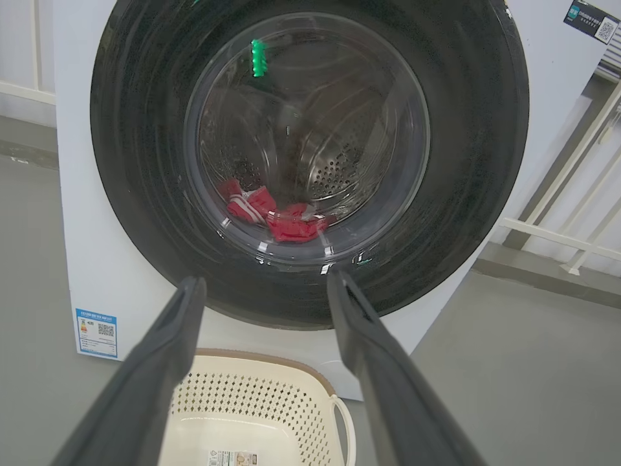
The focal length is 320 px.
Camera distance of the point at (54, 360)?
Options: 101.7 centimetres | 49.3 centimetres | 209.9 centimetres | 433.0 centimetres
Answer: 49.3 centimetres
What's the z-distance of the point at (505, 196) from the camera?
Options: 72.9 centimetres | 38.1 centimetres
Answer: 38.1 centimetres
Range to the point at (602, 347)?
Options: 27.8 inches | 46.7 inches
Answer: 46.7 inches
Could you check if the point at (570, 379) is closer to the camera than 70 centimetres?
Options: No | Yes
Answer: No
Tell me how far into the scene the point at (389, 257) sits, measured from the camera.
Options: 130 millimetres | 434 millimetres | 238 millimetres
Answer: 434 millimetres
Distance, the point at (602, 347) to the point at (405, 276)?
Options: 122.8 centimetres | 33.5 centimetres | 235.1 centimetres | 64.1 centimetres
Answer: 122.8 centimetres
